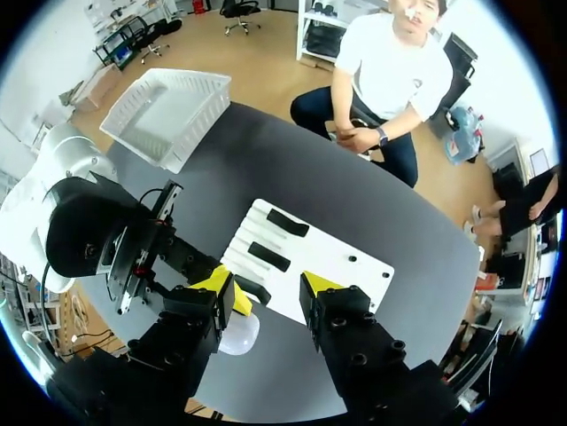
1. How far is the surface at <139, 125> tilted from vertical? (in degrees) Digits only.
88
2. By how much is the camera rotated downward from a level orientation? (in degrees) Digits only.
77
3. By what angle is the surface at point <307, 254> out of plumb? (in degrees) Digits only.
90
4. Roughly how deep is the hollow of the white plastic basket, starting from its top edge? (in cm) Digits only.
8
